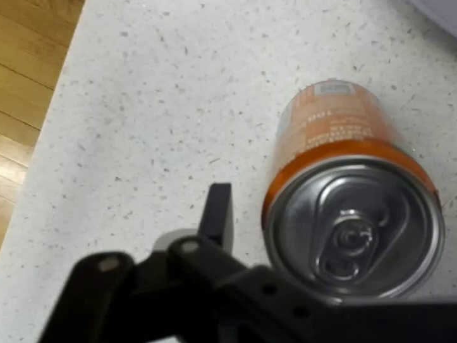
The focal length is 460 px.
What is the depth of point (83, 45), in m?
0.220
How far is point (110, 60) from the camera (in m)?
0.221
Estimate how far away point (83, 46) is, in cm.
22.0
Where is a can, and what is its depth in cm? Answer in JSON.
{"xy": [354, 225], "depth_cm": 13.1}
